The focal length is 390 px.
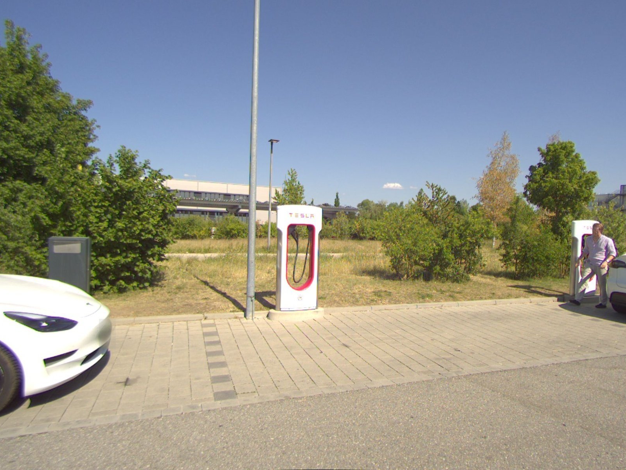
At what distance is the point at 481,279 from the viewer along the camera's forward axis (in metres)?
10.4

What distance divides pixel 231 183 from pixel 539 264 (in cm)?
6289

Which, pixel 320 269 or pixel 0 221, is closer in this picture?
pixel 0 221

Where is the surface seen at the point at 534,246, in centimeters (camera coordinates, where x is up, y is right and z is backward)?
(-32, 644, -1101)

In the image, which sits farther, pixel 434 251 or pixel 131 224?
pixel 434 251

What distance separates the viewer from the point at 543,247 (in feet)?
37.1

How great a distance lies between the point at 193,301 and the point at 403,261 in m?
5.58

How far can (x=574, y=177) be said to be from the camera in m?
16.5

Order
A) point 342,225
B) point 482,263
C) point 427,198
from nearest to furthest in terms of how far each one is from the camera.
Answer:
point 482,263
point 342,225
point 427,198

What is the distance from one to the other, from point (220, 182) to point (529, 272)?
62.1m

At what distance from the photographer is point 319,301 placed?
7242mm

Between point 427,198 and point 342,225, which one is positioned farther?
point 427,198

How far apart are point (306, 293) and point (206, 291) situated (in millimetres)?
2332

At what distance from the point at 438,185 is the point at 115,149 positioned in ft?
102

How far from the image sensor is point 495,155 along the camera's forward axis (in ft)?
107

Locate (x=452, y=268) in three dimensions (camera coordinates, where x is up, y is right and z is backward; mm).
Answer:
(-890, 3875, -10594)

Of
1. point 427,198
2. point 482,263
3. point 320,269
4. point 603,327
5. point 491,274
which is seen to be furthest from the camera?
point 427,198

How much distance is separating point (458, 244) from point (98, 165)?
27.7ft

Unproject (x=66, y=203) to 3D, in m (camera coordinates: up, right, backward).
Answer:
(0.55, -4.54, -7.24)

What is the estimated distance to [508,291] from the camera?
879 centimetres

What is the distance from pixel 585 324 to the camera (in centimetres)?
661

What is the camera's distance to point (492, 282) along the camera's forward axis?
33.0 ft

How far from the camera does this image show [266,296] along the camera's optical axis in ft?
24.0
